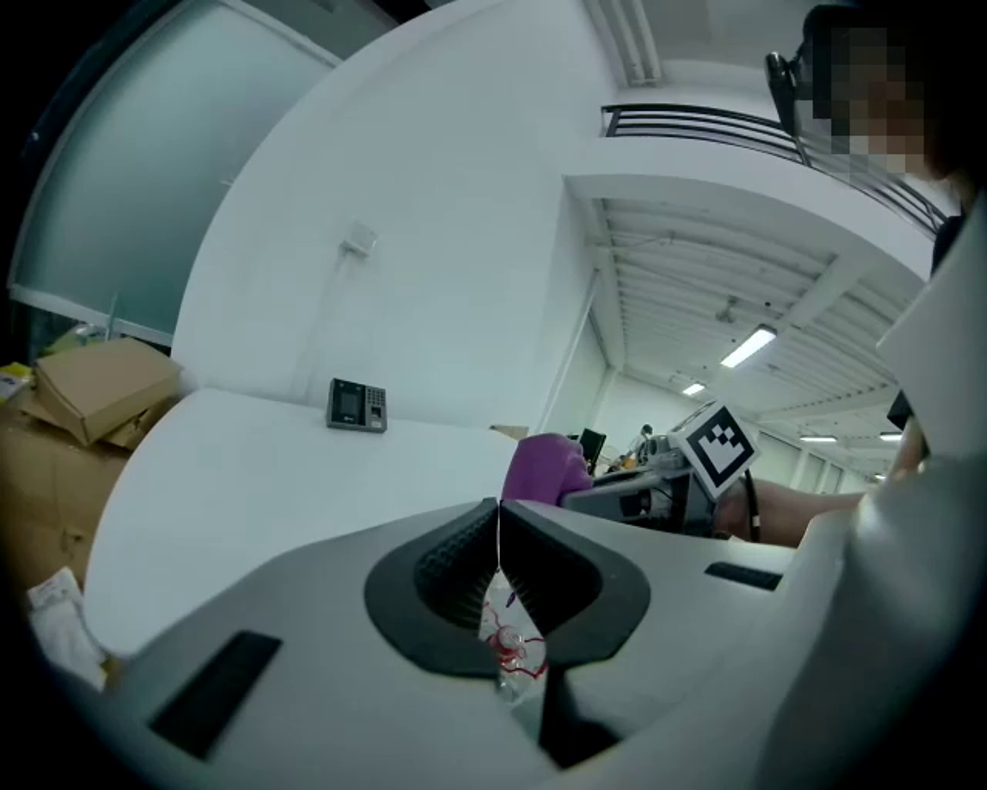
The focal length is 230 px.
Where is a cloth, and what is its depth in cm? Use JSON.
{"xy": [543, 466], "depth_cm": 23.2}
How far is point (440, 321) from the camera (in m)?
0.92
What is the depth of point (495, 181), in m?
0.84
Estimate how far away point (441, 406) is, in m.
1.09
